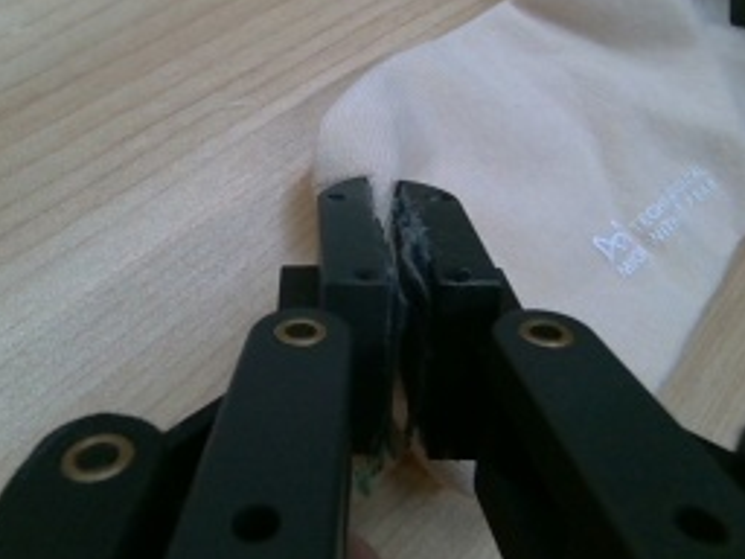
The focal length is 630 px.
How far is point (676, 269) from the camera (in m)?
0.136
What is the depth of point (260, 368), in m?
0.066
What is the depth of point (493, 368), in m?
0.070
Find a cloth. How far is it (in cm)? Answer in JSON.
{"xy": [621, 126], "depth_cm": 14.3}
